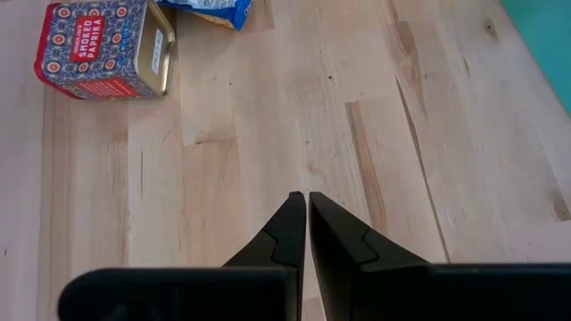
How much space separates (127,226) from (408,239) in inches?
8.05

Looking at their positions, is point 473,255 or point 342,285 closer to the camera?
point 342,285

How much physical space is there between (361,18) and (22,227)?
32.2 cm

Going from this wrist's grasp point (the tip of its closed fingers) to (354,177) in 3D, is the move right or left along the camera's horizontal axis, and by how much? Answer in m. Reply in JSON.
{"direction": "right", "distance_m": 0.041}

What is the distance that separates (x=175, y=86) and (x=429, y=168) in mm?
211

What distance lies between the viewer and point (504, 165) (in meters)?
0.205

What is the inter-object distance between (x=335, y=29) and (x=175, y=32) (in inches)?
5.55

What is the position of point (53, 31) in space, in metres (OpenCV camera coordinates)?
(-0.170, -0.094, 0.213)

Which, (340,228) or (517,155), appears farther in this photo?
(517,155)

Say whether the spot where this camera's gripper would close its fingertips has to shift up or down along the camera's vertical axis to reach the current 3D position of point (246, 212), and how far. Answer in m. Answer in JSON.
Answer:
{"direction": "down", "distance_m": 0.021}

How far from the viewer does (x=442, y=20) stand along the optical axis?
0.782ft

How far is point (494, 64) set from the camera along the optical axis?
22.5 centimetres

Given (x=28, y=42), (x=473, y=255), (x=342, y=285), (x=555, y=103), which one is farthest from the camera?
(x=28, y=42)

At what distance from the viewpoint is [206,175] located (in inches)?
8.76

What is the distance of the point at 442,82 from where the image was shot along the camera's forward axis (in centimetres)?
22.5

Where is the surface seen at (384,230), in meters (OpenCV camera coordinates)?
(0.070, 0.050, 0.201)

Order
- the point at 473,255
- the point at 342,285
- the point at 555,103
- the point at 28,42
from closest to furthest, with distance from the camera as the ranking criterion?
the point at 342,285
the point at 473,255
the point at 555,103
the point at 28,42

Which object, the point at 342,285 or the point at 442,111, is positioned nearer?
the point at 342,285

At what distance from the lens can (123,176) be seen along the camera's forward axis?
8.97 inches

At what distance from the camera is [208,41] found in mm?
253

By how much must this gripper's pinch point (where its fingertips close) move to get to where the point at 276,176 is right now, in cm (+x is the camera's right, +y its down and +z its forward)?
(-1.6, -0.4, 10.8)

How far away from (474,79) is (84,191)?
1.041ft

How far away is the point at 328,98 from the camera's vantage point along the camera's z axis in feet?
0.753

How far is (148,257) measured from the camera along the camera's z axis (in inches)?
8.29

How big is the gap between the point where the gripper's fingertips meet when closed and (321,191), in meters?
0.104

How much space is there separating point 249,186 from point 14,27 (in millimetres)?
280

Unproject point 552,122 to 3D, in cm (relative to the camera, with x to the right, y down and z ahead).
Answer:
(19.6, -2.6, 20.9)
